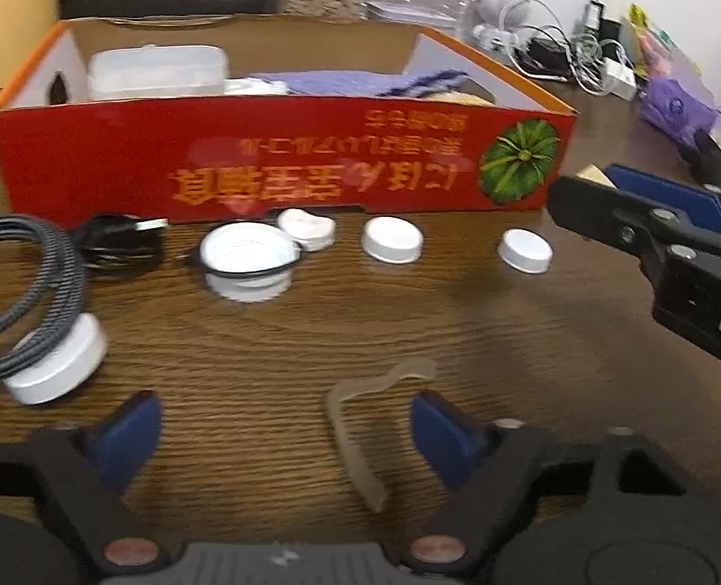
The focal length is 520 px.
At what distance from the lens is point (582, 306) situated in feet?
0.858

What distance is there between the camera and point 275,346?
0.667 ft

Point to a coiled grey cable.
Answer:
(10, 286)

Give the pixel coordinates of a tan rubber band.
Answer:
(345, 439)

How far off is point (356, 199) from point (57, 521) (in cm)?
23.5

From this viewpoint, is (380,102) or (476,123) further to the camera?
(476,123)

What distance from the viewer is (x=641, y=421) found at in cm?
20.6

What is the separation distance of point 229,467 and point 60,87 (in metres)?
0.281

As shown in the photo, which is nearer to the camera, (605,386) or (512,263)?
(605,386)

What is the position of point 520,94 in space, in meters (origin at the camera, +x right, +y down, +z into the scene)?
(0.115, -0.136, 0.338)

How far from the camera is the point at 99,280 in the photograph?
0.213m

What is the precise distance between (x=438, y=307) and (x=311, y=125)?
0.104m

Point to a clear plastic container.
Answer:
[158,73]

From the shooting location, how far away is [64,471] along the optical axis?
0.240 ft

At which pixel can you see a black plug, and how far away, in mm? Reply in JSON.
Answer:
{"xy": [122, 241], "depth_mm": 219}

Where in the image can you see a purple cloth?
(326,83)

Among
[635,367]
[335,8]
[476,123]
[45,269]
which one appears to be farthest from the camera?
[335,8]

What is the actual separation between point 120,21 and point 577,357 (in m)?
0.405

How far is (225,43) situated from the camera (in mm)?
399

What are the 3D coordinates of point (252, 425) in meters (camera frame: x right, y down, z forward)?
(-0.036, 0.046, 0.173)

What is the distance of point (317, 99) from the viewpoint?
0.231 m

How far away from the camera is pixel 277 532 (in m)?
0.144
